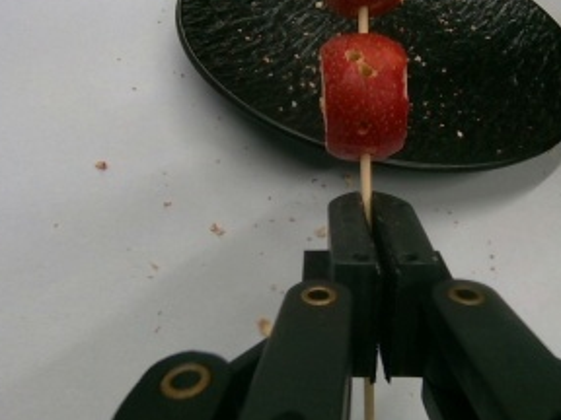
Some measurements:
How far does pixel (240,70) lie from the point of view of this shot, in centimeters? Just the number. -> 18.5
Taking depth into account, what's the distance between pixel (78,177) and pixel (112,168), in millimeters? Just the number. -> 12
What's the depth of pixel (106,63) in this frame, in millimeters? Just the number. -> 209
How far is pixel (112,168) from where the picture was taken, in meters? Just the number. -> 0.171
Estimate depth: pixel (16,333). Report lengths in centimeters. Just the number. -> 13.2
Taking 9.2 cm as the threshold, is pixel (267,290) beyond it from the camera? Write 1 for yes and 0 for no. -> 1
